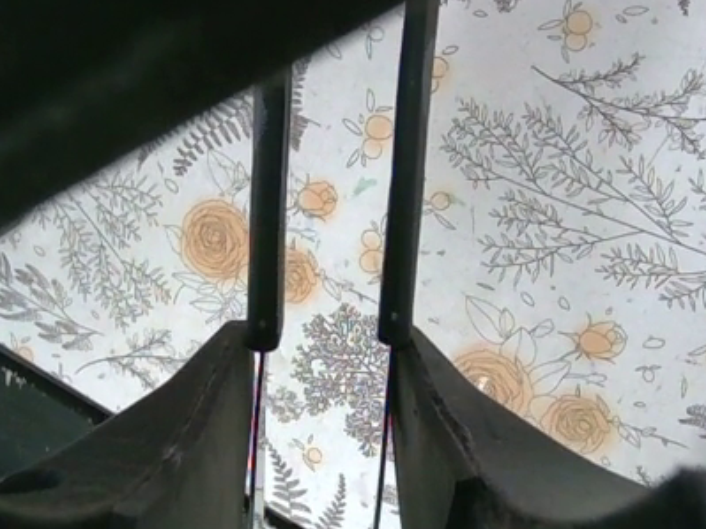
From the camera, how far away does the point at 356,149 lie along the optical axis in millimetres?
350

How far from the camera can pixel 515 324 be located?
342 mm

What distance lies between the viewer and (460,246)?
34.4 centimetres

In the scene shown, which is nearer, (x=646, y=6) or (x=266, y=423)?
(x=646, y=6)

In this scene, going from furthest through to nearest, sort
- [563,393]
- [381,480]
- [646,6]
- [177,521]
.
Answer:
1. [381,480]
2. [563,393]
3. [646,6]
4. [177,521]

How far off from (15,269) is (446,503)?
39.2 centimetres

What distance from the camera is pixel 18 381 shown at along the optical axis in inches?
16.65

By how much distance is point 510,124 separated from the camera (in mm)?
330

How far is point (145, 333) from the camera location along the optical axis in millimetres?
397

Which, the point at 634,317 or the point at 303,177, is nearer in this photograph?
the point at 634,317

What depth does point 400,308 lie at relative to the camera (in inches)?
5.62

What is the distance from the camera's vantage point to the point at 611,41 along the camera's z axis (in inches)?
12.35

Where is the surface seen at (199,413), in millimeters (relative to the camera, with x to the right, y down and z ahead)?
(-19, 18, 95)

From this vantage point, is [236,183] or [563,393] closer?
[563,393]

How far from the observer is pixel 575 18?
316 mm

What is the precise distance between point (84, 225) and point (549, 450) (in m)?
0.35

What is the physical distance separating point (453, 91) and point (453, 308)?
3.81 inches

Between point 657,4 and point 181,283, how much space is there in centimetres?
25.1

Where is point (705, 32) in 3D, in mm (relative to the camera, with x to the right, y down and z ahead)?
(139, -92, 304)

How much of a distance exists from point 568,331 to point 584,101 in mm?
98

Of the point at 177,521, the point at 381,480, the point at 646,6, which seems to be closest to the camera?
the point at 177,521

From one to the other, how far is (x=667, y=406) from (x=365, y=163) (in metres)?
0.17

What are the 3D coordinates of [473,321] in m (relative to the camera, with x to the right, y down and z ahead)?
(0.054, 0.025, 0.347)
